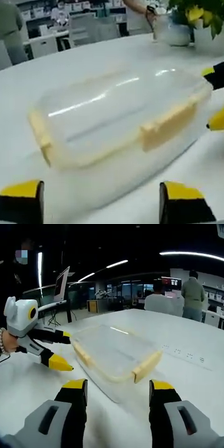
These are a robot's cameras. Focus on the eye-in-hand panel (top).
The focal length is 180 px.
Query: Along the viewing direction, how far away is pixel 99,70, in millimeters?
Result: 474 millimeters
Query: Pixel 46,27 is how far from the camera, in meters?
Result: 4.551 meters
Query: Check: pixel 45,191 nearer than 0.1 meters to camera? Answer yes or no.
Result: No
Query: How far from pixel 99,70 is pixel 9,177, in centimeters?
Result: 36.7 centimeters
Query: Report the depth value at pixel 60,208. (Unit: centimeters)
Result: 14.0 centimeters
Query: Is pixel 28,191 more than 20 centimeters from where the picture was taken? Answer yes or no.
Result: No
